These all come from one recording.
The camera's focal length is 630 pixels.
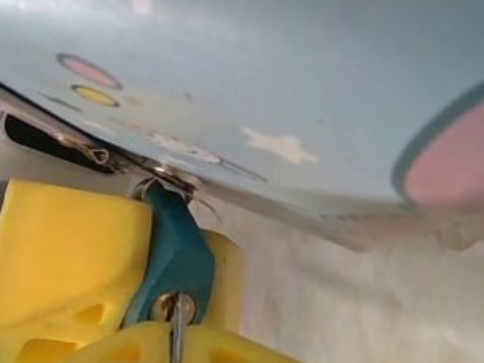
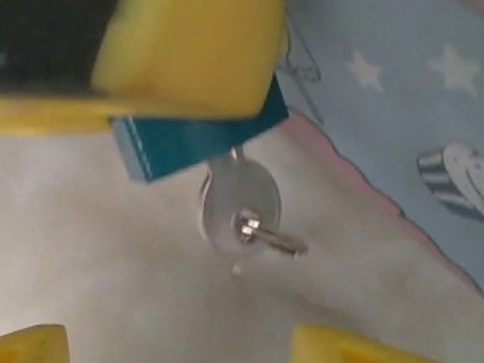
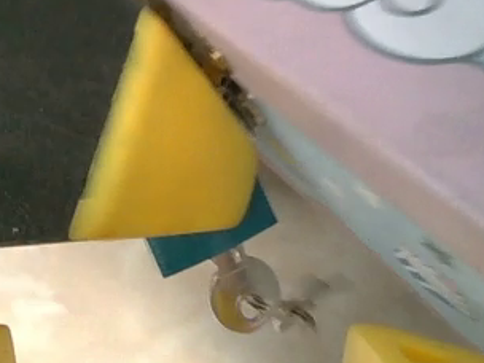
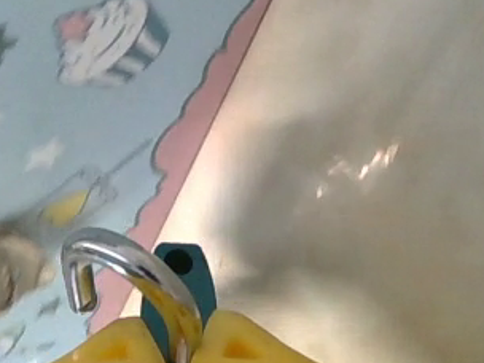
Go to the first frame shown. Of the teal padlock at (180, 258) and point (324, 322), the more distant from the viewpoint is point (324, 322).
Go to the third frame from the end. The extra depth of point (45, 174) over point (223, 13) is 8 cm.
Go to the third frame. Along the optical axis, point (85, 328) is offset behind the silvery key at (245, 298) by 6 cm.
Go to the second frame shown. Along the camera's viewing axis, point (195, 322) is 15 cm out.
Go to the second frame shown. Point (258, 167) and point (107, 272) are 7 cm apart.
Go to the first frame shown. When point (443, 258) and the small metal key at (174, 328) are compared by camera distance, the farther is point (443, 258).
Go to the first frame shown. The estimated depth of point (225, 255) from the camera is 13 cm.
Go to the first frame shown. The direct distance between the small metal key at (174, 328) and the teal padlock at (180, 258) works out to 2 cm.
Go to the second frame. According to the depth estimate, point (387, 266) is 16 cm from the camera.
